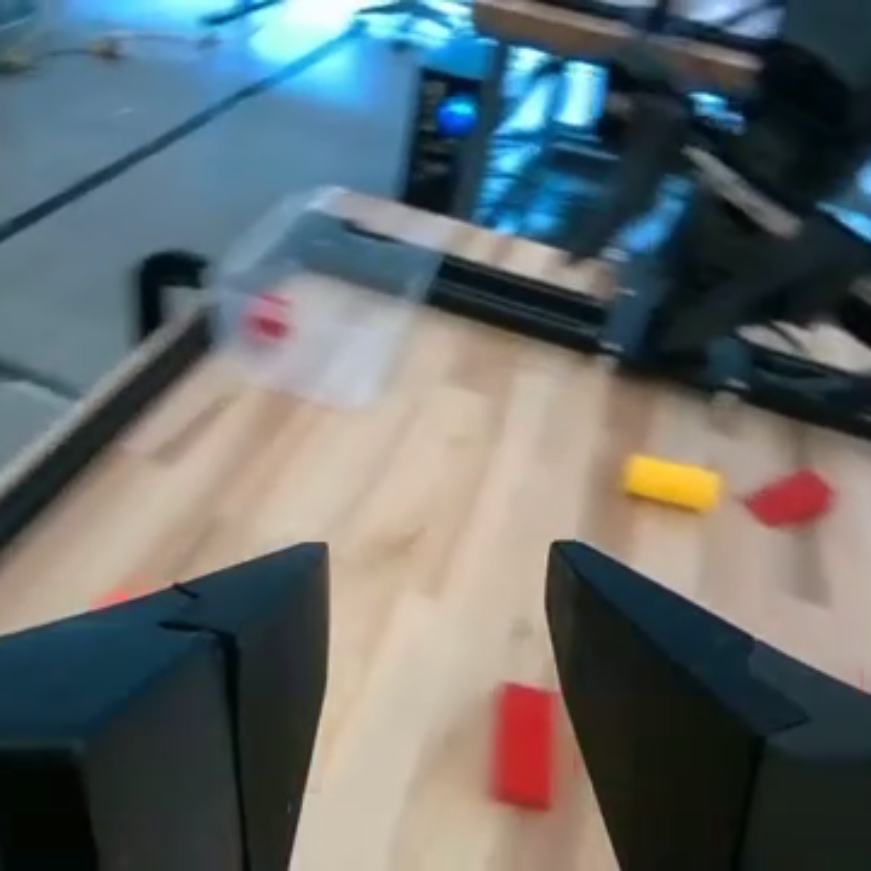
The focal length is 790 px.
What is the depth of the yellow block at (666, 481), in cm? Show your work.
Physical size ~ 6.7 cm
Opposite edges: (626, 472), (720, 494)
Apparent size = sqrt((720 - 626)**2 + (494 - 472)**2) = 97 px
Depth = focal length * physical size / apparent size = 790 * 6.7 / 97 = 54.6 cm
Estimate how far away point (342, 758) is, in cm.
39.7
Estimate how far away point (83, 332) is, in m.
1.981
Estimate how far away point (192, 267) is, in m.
0.650
